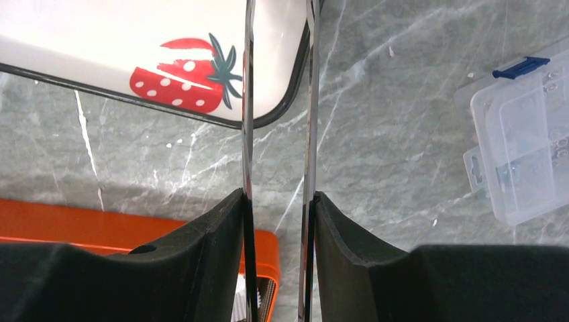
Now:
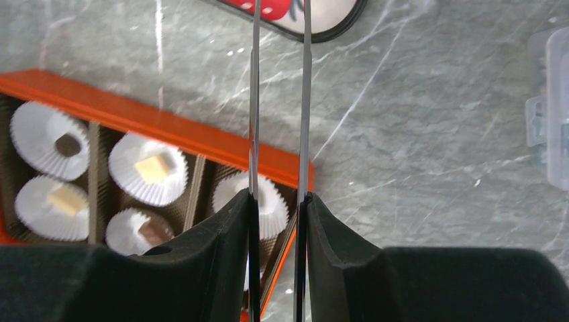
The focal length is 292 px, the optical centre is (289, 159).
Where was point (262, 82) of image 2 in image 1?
[208, 167]
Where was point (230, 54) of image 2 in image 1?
[169, 145]
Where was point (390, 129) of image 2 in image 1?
[345, 191]
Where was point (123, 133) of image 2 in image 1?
hidden
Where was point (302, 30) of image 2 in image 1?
[239, 116]
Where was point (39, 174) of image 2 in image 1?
out of view
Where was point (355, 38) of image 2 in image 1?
[295, 113]
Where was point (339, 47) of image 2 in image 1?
[280, 125]
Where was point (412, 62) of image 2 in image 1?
[354, 128]
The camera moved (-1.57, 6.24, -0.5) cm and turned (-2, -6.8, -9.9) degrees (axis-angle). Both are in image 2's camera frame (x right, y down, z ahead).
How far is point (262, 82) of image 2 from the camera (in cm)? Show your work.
In image 1: (208, 167)
Lens distortion: small
Corrected for the turn = (208, 167) rotated by (2, 6.8, 9.9) degrees = (245, 146)
Parallax in y = 146 − 82 = 64 px
Pixels from centre = 146 − 159 = -13 px
Depth = (focal length × move down − pixels from centre × move ahead) ÷ parallax = (292 × 6.24 − (-13) × (-0.5)) ÷ 64 = (1822.08 − 6.5) ÷ 64 = 1815.58 ÷ 64 = 28.4 cm
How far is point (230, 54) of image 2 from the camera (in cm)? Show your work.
In image 1: (169, 145)
Lens distortion: small
Corrected for the turn = (169, 145) rotated by (2, 6.8, 9.9) degrees = (212, 119)
Parallax in y = 119 − 54 = 65 px
Pixels from centre = 119 − 159 = -40 px
Depth = (focal length × move down − pixels from centre × move ahead) ÷ parallax = (292 × 6.24 − (-40) × (-0.5)) ÷ 65 = (1822.08 − 20) ÷ 65 = 1802.08 ÷ 65 = 27.7 cm
